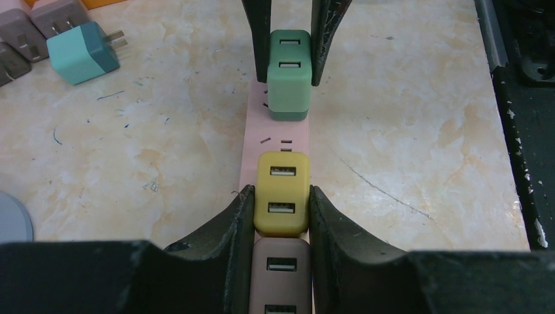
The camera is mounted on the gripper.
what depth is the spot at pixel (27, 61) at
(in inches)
10.3 inches, roughly.
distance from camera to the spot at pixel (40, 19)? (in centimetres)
It's roughly 24.4 centimetres from the lens.
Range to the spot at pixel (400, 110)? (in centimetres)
Somewhere near 23.2 centimetres.
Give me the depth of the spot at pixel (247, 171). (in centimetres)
Its depth is about 18.1 centimetres.
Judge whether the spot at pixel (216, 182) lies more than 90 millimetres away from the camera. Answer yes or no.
Yes
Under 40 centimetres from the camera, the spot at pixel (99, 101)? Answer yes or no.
Yes
